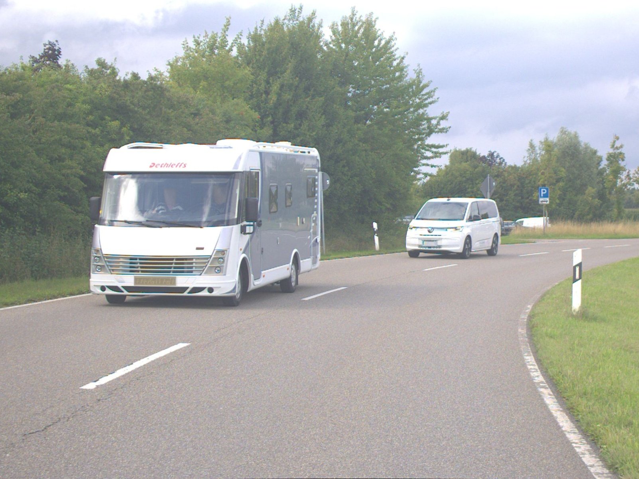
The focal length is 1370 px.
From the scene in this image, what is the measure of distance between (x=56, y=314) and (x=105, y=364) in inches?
234

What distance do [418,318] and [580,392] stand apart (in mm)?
8094

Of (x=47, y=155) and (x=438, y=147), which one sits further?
(x=438, y=147)

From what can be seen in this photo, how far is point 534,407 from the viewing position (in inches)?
431

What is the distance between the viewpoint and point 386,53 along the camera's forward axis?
5582 centimetres

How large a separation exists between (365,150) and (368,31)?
678cm

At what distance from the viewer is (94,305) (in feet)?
68.2

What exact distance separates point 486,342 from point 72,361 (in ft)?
17.4

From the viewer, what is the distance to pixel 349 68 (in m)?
53.7

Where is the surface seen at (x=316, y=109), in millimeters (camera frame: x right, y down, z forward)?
(-102, -4703, 49625)

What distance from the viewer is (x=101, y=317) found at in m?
18.6

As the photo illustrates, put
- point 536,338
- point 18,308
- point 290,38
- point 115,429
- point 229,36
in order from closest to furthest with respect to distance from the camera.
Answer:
1. point 115,429
2. point 536,338
3. point 18,308
4. point 290,38
5. point 229,36

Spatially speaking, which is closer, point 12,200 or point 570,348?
point 570,348

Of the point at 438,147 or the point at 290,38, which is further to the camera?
the point at 438,147

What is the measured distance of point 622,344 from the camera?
622 inches

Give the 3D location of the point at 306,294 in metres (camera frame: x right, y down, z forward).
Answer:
(-0.23, 0.96, 24.06)

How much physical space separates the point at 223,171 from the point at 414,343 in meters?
6.84

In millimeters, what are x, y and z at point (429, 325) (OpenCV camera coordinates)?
(1489, 1154, 18426)

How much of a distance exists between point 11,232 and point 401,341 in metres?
15.5

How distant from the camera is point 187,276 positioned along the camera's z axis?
2132cm

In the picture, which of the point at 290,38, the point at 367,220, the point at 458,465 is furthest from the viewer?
the point at 367,220

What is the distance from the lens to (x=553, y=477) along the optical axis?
806 centimetres

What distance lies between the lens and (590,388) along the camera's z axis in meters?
11.6
